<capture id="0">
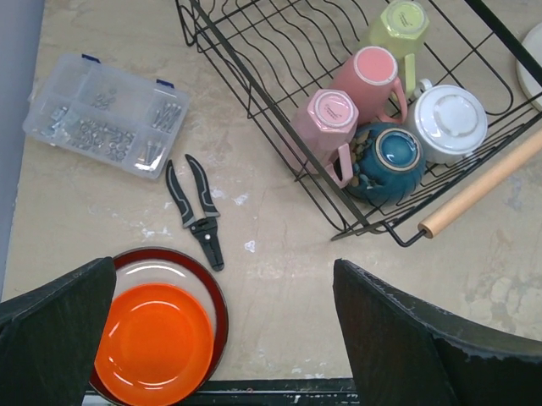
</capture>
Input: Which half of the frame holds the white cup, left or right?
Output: right
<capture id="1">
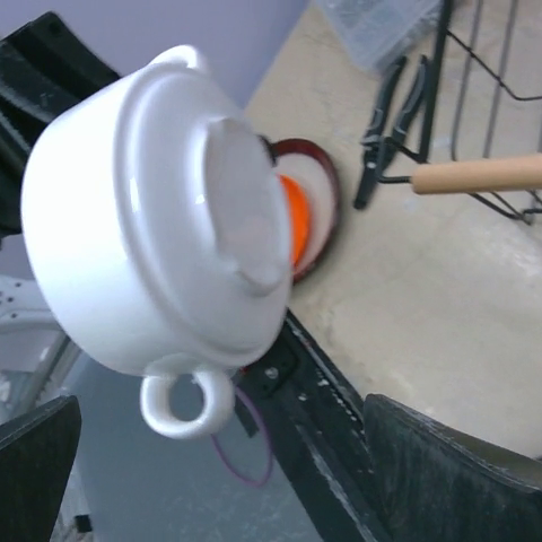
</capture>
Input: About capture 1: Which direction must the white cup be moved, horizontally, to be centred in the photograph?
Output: right
